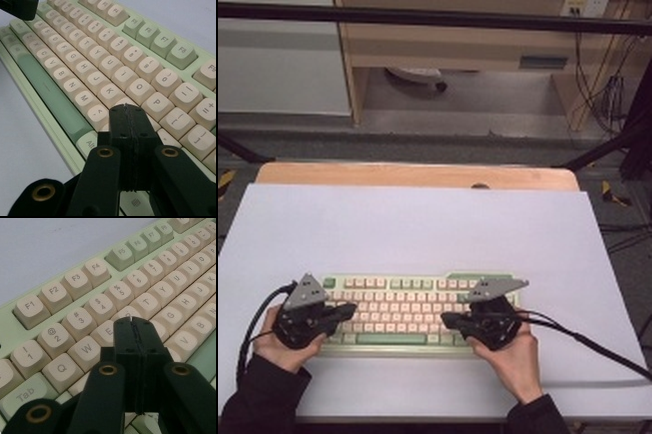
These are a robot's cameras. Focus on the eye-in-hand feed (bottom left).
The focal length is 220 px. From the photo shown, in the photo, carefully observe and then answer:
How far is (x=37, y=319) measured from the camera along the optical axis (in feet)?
0.461

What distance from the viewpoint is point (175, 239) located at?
20.7 cm

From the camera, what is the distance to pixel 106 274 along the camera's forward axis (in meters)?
0.166

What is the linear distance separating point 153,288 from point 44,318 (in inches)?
3.27

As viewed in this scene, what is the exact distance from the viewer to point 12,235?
237 millimetres

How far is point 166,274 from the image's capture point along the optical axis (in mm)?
179

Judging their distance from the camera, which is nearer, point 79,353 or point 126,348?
point 126,348

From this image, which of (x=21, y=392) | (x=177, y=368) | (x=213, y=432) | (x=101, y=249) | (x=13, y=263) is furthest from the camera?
(x=101, y=249)

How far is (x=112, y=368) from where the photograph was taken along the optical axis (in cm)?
7.1

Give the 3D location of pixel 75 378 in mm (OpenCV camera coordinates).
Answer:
(-19, 30, 126)

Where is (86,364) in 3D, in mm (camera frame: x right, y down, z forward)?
(-13, 23, 129)

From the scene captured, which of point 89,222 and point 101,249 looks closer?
point 101,249

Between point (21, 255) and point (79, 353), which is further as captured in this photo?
point (21, 255)

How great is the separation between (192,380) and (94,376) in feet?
0.098

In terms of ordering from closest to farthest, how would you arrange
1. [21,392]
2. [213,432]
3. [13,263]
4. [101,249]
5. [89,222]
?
[213,432], [21,392], [13,263], [101,249], [89,222]

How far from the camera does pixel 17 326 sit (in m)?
0.141

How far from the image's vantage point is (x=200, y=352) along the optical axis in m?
0.142

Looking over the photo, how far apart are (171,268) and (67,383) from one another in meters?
0.125

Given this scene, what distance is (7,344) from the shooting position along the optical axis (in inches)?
5.26

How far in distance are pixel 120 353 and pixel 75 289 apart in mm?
89

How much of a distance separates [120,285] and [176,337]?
0.177ft

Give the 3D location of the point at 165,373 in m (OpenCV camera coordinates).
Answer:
(0.018, 0.015, 0.069)

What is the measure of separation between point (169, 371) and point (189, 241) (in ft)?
0.544
